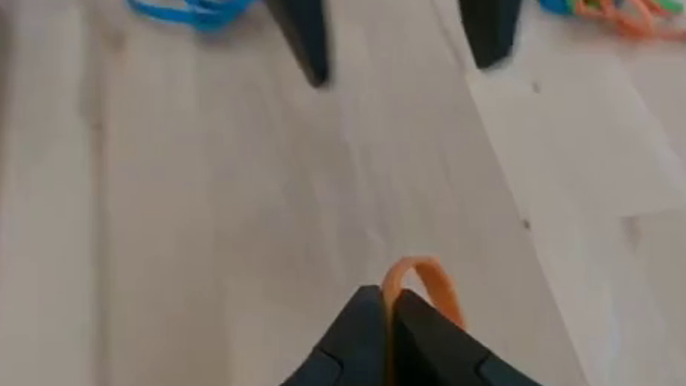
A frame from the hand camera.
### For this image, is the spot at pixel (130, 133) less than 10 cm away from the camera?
No.

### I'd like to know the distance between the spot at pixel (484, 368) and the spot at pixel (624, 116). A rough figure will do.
24 cm.

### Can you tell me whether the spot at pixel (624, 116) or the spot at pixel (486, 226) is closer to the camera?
The spot at pixel (486, 226).

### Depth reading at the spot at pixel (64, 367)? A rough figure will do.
19 cm.

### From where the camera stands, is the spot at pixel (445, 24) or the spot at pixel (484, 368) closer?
The spot at pixel (484, 368).

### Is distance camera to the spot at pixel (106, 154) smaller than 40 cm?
Yes.

